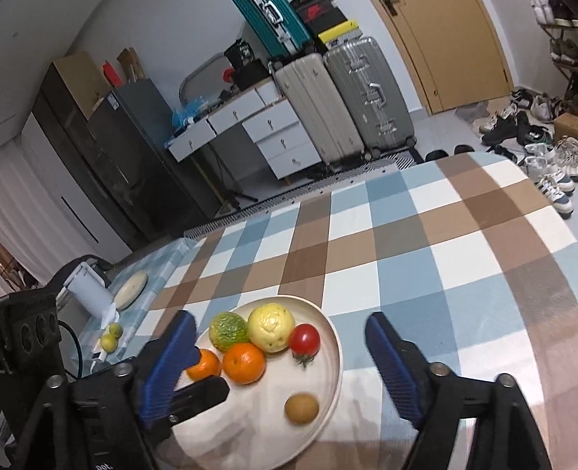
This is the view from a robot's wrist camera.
Operator: So how far away from us is the red tomato seen at (305,339) in this picture?
Robot: 23.0 centimetres.
Operator: Using depth, how far is the red tomato seen at (305,339) from the yellow fruit seen at (271,326)?
Robot: 3.5 centimetres.
Operator: What's the camera depth reading for the brown kiwi seen at (301,409)?
Robot: 17.7 centimetres.
Operator: How much distance separates the camera from the green-yellow bumpy fruit seen at (229,331)?
Robot: 26.8 centimetres.
Operator: State how much farther from the camera the small dish seen at (131,290) is than the yellow fruit seen at (271,326).
Robot: 65.2 centimetres.
Operator: I'd like the distance from the camera to the checked table seen at (439,244).
Robot: 26.9 centimetres.
Operator: Work out how far the surface at (353,52) is from the camera's viewpoint.
Robot: 144.6 centimetres.
